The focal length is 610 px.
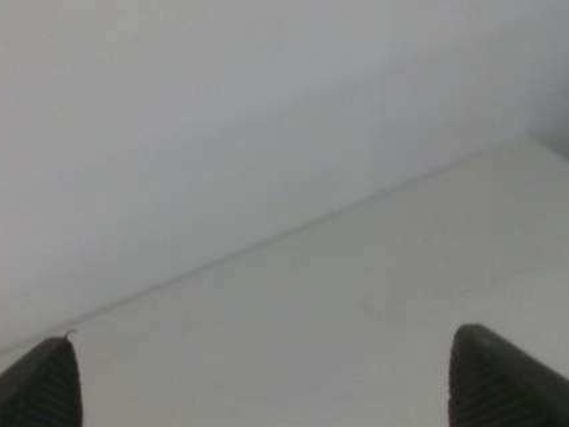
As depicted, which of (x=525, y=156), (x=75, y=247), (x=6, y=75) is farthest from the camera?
(x=525, y=156)

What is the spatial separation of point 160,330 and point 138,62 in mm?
278

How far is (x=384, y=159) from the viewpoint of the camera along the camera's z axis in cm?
74.3

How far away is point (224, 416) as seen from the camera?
21.62 inches

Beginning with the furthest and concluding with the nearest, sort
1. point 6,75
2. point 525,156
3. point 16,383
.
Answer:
point 525,156 → point 6,75 → point 16,383

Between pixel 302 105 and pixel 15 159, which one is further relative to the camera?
pixel 302 105

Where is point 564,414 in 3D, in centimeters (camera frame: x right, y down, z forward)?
(3.8, 2.7, 8.5)

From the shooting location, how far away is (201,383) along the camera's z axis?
1.893 ft

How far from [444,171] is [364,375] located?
1.137ft

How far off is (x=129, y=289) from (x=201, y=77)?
0.25m

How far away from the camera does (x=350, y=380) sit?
579mm

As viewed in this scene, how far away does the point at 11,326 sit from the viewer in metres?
0.59

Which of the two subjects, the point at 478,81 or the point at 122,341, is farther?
the point at 478,81

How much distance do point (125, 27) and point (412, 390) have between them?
1.326ft

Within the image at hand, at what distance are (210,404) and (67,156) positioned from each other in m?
0.26

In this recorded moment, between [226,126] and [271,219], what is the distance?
15.3 cm

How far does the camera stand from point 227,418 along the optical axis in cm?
54.9

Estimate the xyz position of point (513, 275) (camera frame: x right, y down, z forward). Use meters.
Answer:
(0.245, 0.067, 0.673)

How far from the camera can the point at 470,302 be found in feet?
2.13

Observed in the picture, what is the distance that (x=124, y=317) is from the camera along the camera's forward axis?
2.094 feet

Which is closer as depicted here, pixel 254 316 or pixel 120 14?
pixel 120 14

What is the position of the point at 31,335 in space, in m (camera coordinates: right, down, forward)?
(-0.258, 0.124, 0.606)

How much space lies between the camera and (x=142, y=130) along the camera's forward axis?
0.54 metres
